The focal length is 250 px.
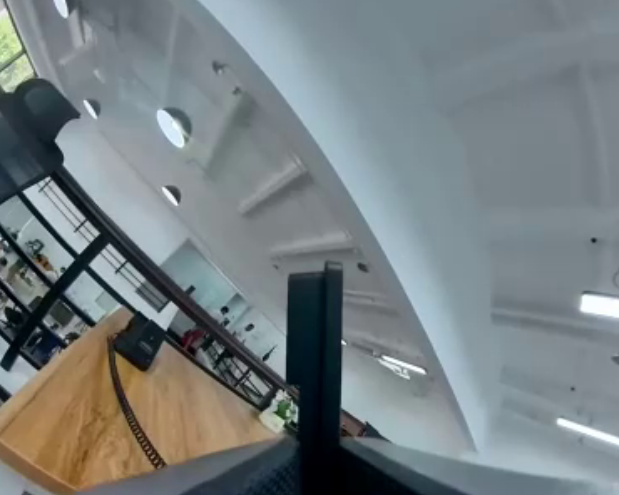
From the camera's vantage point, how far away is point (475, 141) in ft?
7.16

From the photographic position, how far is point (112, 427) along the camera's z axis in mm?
265

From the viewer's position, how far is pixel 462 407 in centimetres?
247.4

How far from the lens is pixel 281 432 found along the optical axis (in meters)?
0.99

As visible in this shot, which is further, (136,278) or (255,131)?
(136,278)

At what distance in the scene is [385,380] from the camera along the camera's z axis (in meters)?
5.22

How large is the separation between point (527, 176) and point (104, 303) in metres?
8.29

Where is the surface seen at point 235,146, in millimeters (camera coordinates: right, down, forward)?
(-1378, -1949, 4725)

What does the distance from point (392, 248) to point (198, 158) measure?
5.28 m

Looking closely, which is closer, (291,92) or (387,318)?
(291,92)

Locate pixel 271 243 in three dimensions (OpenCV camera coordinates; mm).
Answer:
(-965, -121, 6541)

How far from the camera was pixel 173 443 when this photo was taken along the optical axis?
351mm

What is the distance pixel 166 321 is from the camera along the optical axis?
14.111 ft

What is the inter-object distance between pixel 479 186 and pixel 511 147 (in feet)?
1.71

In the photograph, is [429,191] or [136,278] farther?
[136,278]

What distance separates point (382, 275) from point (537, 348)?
2.79m

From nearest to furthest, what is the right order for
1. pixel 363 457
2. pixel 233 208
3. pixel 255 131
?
pixel 363 457 < pixel 255 131 < pixel 233 208

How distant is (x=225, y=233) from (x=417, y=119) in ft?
16.82

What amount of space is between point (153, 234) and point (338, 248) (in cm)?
408.6

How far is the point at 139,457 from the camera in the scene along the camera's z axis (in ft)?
0.82

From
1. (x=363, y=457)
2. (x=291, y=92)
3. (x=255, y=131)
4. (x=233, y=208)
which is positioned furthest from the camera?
(x=233, y=208)

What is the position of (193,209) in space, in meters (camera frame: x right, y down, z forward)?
(-2.699, -0.960, 5.748)

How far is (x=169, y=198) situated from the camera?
16.625ft
